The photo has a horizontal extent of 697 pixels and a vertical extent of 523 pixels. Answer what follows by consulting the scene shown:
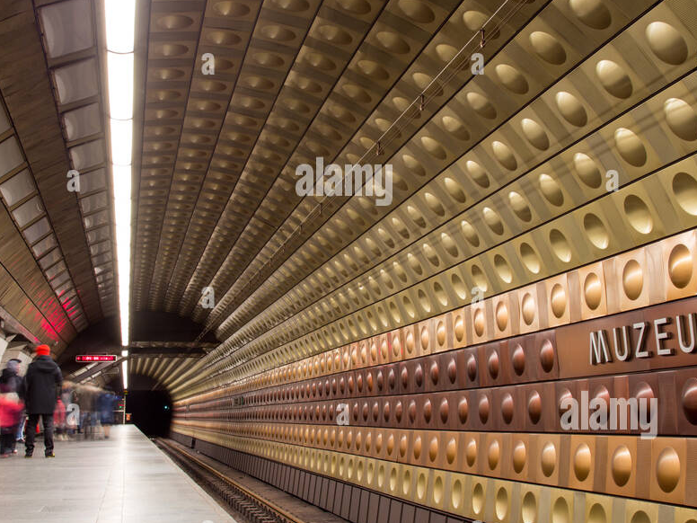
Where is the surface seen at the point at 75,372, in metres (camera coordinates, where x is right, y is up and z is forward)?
(-14.41, -5.84, 41.13)

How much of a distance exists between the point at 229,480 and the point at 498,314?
60.2 feet

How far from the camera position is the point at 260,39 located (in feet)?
32.5

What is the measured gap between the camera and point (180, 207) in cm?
1872

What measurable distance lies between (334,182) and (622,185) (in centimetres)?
680

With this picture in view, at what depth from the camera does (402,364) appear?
41.4 feet

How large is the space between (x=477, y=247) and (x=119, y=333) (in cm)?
3386

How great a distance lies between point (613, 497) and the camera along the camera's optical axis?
6837 millimetres

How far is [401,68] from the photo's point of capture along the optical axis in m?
9.15

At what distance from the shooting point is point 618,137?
21.6 ft

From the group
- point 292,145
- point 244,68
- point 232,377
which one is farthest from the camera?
point 232,377

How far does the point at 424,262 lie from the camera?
1130 centimetres

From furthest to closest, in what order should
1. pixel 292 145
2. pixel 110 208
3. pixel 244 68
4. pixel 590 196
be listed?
pixel 110 208 > pixel 292 145 > pixel 244 68 > pixel 590 196

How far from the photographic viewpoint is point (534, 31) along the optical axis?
22.5ft

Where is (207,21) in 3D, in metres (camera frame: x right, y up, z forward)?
(-1.77, 3.03, 9.59)

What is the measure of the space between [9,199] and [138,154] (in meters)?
2.43

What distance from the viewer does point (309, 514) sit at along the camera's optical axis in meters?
17.0

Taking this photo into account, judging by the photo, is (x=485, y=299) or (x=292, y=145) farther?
(x=292, y=145)

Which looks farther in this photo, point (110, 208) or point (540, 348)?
point (110, 208)

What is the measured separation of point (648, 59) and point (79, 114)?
9.16m

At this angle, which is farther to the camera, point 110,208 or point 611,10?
point 110,208

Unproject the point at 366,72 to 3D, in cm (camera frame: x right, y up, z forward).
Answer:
(23, 238, 961)

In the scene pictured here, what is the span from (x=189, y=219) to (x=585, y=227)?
45.5ft
